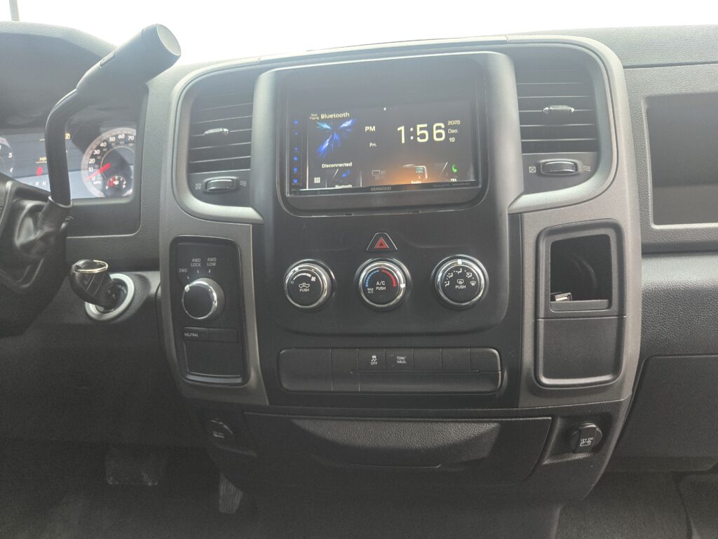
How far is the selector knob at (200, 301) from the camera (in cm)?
44.7
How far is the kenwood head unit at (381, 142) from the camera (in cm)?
44.9
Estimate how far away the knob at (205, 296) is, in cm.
44.7
